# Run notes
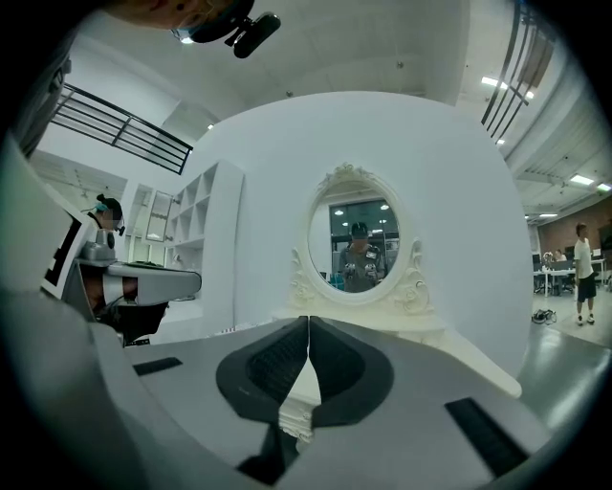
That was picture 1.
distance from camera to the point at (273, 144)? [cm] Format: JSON {"answer_cm": 105.2}
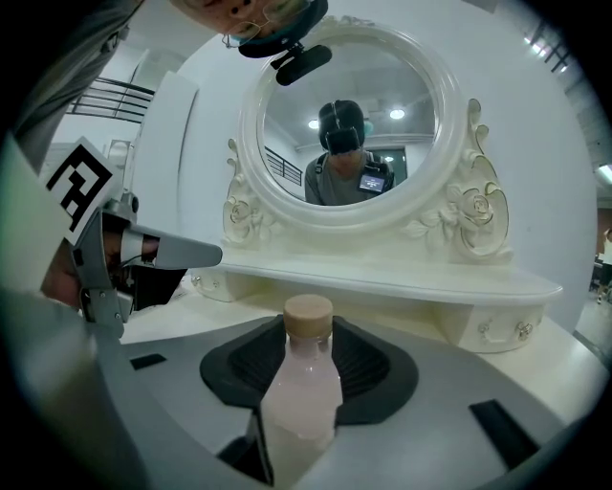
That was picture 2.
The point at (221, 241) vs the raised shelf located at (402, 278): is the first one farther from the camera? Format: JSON {"answer": true}
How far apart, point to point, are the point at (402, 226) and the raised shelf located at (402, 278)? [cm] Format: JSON {"answer_cm": 10.6}
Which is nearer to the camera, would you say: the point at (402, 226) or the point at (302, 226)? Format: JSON {"answer": "point at (402, 226)"}
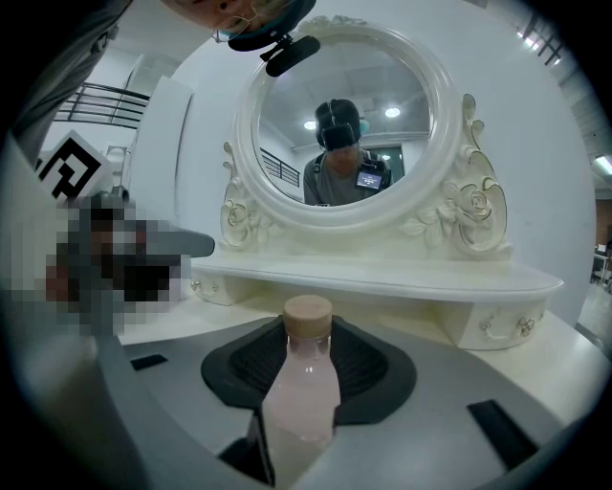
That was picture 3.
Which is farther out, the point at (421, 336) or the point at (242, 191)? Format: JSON {"answer": "point at (242, 191)"}
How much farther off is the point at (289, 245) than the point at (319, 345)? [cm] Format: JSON {"answer_cm": 22.3}
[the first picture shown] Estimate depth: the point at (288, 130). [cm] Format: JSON {"answer_cm": 101.1}
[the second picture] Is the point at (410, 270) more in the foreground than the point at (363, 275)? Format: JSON {"answer": false}
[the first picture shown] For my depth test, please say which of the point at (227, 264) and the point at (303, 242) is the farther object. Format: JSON {"answer": "point at (227, 264)"}
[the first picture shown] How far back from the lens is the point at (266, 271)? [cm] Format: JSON {"answer_cm": 86.5}
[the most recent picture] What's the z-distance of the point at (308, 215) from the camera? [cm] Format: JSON {"answer_cm": 27.0}
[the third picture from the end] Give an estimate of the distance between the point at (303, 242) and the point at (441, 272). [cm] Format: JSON {"answer_cm": 65.9}
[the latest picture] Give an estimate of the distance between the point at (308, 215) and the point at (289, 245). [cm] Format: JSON {"answer_cm": 8.1}
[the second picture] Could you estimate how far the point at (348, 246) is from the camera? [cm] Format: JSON {"answer_cm": 26.3}
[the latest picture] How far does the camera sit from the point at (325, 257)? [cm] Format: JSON {"answer_cm": 27.4}
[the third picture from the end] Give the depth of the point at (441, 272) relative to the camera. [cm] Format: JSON {"answer_cm": 47.1}
